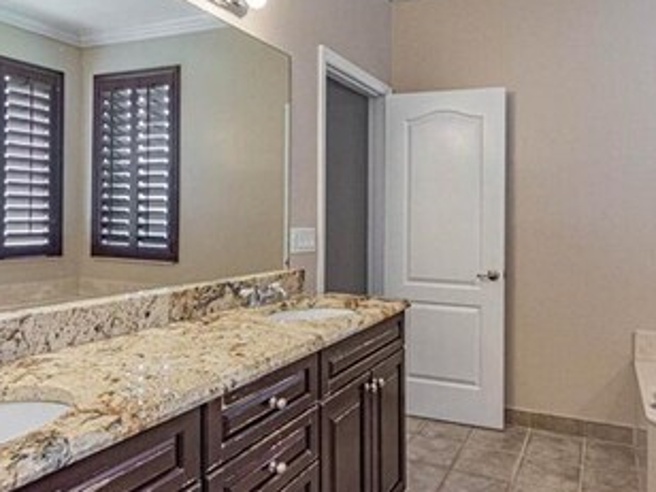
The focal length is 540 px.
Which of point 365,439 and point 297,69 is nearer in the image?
point 365,439

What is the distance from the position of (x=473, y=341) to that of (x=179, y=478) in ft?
7.22

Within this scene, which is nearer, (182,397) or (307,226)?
(182,397)

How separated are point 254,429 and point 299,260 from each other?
112cm

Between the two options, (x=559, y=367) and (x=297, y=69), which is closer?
(x=297, y=69)

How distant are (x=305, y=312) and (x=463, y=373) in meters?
1.41

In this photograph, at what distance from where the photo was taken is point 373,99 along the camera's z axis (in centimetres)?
330

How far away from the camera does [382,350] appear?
2.10 metres

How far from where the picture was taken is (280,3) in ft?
7.37

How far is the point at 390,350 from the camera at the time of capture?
2164 millimetres

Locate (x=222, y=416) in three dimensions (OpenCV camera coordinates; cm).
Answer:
(-21, 37, 133)

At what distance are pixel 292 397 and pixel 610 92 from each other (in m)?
2.34

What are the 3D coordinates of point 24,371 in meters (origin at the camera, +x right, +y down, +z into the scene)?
(-0.64, 0.26, 1.36)

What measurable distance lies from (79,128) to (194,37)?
52cm

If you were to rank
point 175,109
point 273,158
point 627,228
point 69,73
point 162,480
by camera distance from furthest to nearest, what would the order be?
1. point 627,228
2. point 273,158
3. point 175,109
4. point 69,73
5. point 162,480

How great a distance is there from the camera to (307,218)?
2.51m

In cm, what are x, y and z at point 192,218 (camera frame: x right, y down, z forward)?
(-44, -11, 198)

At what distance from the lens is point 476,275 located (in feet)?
10.0

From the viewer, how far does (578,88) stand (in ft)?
9.17

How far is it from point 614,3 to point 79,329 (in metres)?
2.89

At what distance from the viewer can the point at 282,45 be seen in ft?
7.47

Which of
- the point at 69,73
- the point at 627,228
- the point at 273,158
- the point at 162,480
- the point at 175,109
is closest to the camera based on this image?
the point at 162,480

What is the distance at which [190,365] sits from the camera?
1.38 metres
